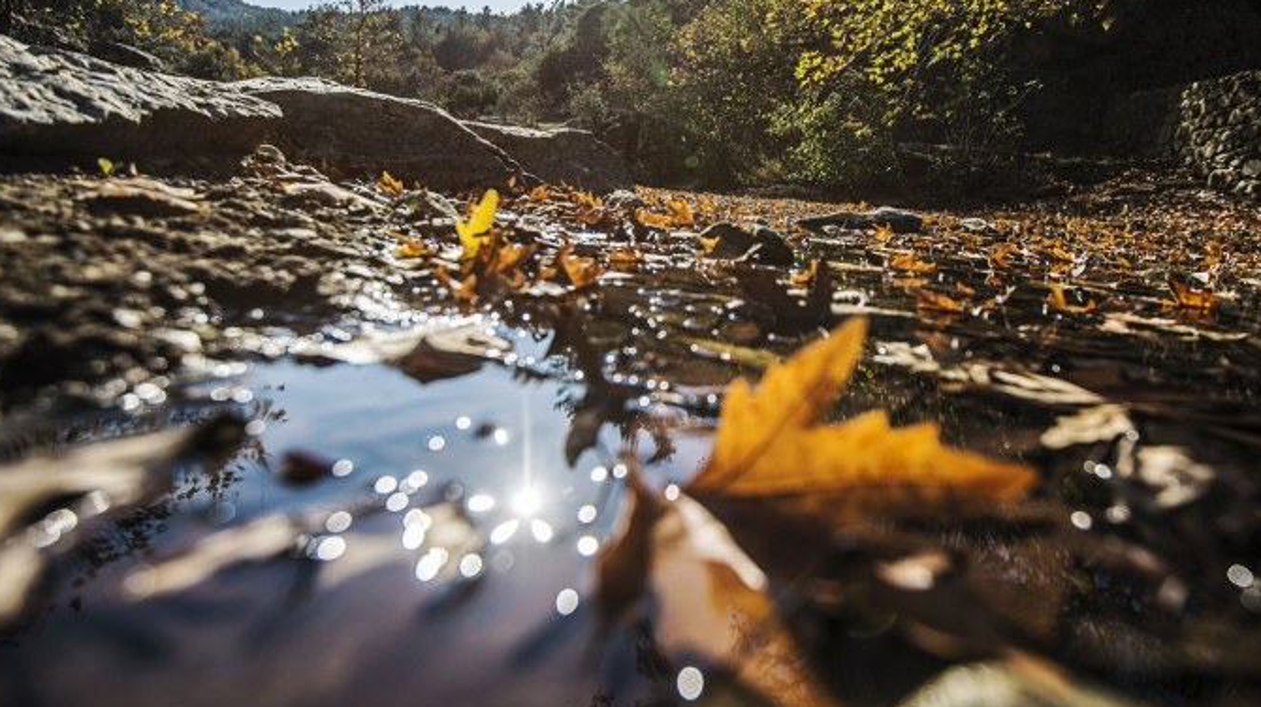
viewer distance to the rock at pixel x=379, y=134 ... 3.32 m
